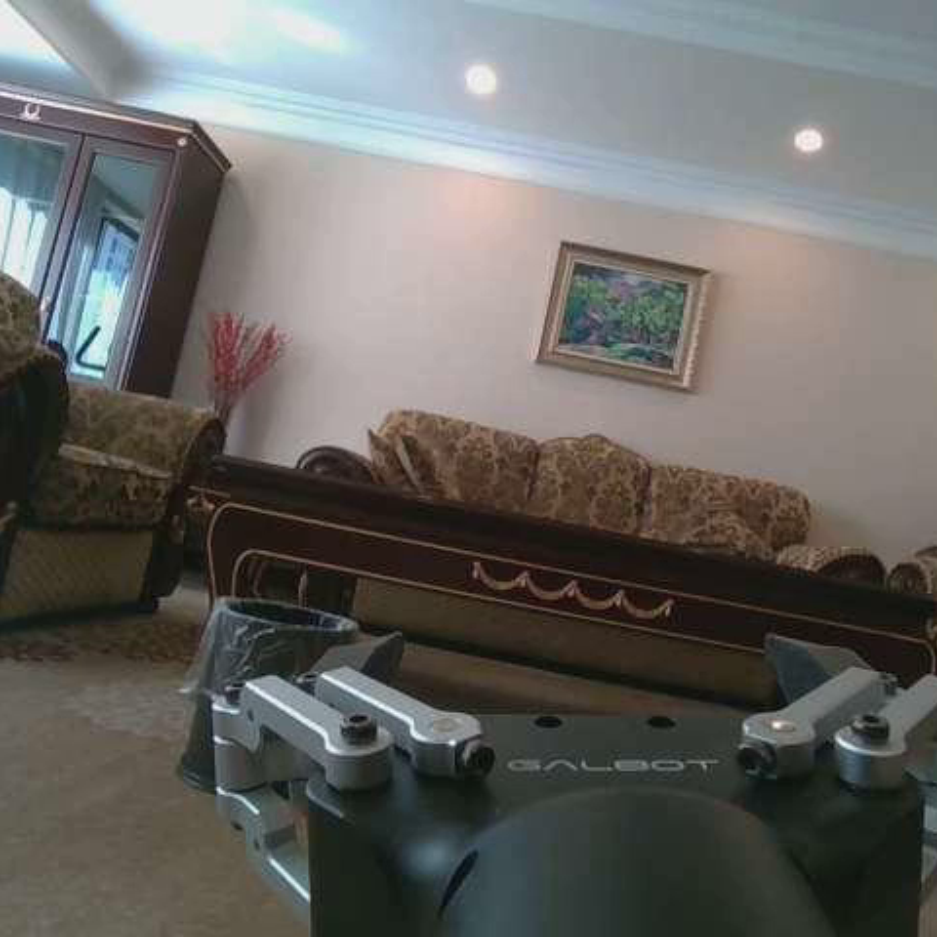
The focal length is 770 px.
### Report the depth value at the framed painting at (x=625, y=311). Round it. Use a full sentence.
From the lens, the framed painting at (x=625, y=311) is about 3.9 m away.

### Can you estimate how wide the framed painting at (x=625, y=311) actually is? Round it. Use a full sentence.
The physical width of the framed painting at (x=625, y=311) comes out to 0.8 m.

